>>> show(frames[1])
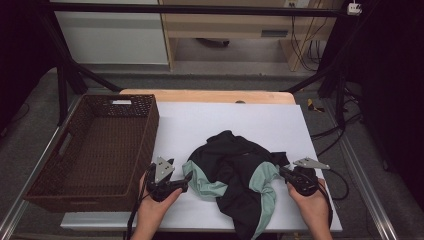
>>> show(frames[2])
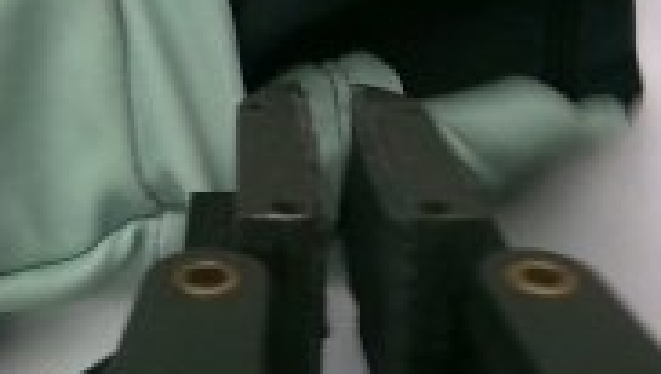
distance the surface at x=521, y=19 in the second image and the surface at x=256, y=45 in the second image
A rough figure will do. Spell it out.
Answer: Five centimetres.
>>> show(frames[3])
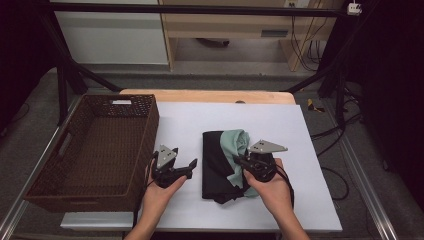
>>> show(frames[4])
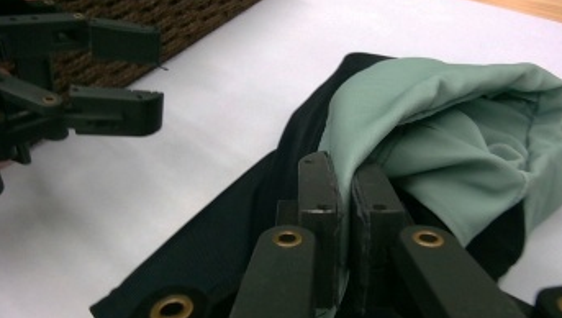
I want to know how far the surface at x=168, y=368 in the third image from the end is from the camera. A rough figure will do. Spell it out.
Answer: Six centimetres.
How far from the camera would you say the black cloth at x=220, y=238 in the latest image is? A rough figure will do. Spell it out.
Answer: Twenty-two centimetres.
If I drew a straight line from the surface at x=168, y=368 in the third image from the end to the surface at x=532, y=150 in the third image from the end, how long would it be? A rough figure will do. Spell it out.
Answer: Eight centimetres.
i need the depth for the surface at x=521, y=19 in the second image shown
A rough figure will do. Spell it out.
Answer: Fourteen centimetres.
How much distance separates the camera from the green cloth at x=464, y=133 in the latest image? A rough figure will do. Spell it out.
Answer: Fifteen centimetres.
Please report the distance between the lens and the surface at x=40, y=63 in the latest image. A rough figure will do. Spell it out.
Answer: Twenty-one centimetres.
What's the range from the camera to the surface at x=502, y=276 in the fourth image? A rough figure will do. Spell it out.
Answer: Eighteen centimetres.
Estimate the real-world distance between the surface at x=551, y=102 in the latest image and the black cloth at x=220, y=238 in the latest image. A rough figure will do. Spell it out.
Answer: Twenty centimetres.
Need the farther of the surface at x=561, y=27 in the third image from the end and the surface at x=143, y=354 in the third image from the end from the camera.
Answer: The surface at x=561, y=27 in the third image from the end.
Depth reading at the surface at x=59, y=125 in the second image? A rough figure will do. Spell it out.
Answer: Twelve centimetres.
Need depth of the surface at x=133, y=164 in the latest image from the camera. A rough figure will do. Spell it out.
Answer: Twenty-eight centimetres.
